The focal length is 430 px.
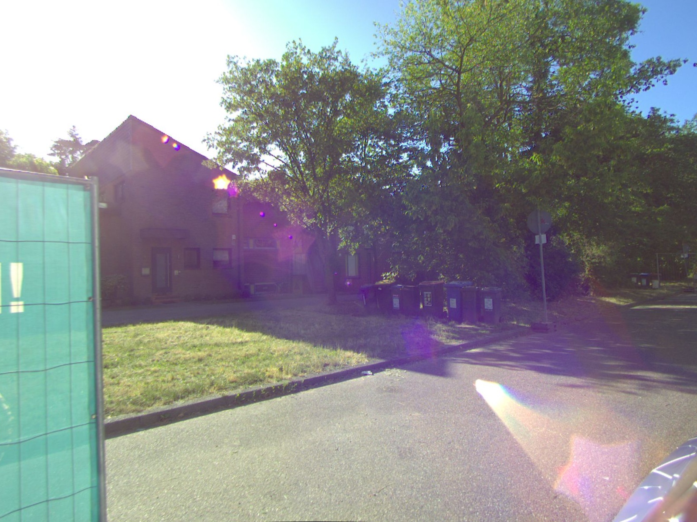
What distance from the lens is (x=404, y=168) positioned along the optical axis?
20.1 metres

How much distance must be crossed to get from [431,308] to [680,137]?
26457 mm

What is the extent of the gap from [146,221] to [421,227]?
48.0 ft

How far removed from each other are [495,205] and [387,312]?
14.5ft

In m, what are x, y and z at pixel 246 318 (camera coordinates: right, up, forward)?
(-3.06, -1.67, 12.84)

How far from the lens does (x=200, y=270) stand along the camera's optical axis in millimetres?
22035

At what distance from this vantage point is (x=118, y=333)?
9784 millimetres

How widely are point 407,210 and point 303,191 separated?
25.3 feet

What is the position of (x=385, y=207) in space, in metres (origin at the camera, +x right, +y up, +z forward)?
(1.04, 1.47, 12.40)

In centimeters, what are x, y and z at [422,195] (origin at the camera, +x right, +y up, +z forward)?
(160, 138, 953)

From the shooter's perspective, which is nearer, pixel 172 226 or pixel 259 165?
pixel 259 165

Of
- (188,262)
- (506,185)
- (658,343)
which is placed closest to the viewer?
(658,343)

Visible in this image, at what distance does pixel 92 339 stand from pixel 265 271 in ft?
60.0

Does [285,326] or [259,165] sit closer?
[285,326]

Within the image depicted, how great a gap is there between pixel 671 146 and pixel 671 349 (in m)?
23.2

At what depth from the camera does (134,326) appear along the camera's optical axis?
11472mm

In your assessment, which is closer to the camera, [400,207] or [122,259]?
[400,207]

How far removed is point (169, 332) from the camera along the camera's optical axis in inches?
388

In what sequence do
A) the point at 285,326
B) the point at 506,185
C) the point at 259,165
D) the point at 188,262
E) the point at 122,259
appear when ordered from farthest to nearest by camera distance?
1. the point at 188,262
2. the point at 122,259
3. the point at 259,165
4. the point at 506,185
5. the point at 285,326

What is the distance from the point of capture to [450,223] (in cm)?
968

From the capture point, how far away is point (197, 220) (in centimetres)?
2201

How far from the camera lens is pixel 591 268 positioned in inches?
772

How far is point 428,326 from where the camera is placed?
1037 centimetres
